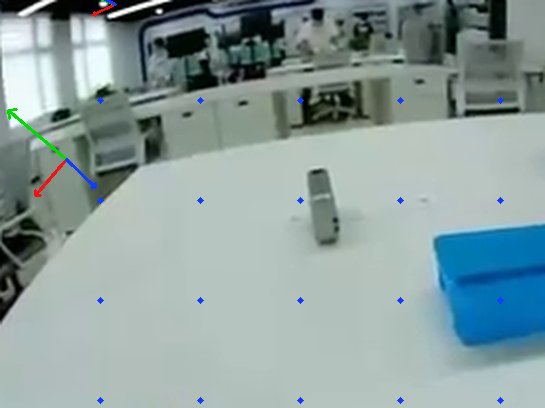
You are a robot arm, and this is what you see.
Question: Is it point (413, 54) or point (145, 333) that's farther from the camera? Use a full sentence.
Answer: Ranking point (413, 54) and point (145, 333) by depth, the farther comes out as point (413, 54).

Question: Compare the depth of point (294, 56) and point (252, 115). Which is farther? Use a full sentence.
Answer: Of the two, point (294, 56) and point (252, 115), the farther is point (294, 56).

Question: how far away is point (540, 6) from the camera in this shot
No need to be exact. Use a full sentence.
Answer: The range from the camera to point (540, 6) is 2.6 meters.

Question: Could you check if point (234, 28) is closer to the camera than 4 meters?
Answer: No.

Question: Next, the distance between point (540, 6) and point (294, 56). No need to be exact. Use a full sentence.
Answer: A string stretched from point (540, 6) to point (294, 56) would measure 3.3 meters.

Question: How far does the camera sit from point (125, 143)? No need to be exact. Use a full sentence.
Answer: By my estimate, point (125, 143) is 2.8 meters from the camera.

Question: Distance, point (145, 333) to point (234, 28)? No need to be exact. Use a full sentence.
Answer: The vector from point (145, 333) to point (234, 28) has a length of 5.7 meters.

